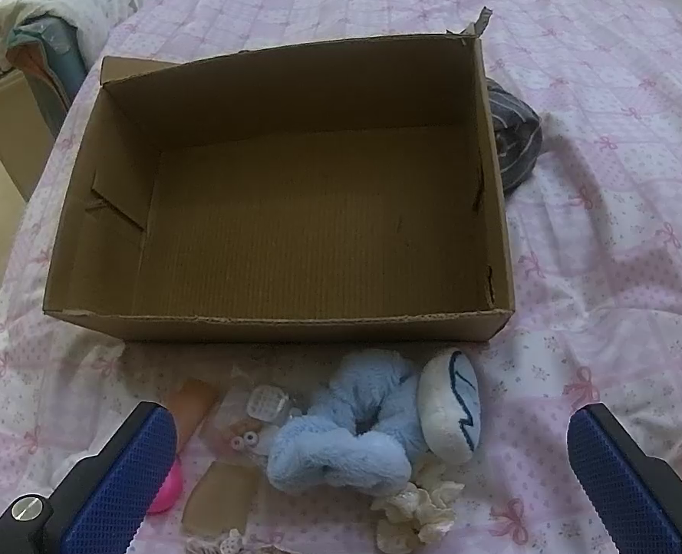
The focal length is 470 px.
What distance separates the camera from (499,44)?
56.5cm

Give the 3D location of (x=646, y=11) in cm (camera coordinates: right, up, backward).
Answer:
(54.1, 48.3, -62.0)

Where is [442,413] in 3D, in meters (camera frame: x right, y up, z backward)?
(0.047, -0.064, -0.210)

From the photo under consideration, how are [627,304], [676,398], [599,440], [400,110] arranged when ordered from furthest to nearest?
[400,110]
[627,304]
[676,398]
[599,440]

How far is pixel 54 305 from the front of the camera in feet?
0.871

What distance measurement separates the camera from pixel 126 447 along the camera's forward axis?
0.089m

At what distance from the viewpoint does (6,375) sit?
0.320 meters

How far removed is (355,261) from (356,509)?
171 millimetres

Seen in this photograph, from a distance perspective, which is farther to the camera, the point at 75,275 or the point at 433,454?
the point at 75,275

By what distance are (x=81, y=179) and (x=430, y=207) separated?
254 millimetres

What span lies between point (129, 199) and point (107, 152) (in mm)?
46

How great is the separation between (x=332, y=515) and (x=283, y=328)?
104mm

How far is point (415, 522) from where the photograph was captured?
203 millimetres

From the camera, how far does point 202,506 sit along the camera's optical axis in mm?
242

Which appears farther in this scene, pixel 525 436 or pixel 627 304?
pixel 627 304

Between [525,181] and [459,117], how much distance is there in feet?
0.287

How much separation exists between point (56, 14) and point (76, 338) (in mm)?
492

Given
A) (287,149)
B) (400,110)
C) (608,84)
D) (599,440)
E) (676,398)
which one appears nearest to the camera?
(599,440)

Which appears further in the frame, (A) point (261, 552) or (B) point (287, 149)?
(B) point (287, 149)

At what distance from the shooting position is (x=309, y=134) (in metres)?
0.376

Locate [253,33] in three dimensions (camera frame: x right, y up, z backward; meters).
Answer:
(-0.159, 0.424, -0.739)

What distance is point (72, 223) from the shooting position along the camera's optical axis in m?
0.285

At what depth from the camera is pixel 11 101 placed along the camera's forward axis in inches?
29.93
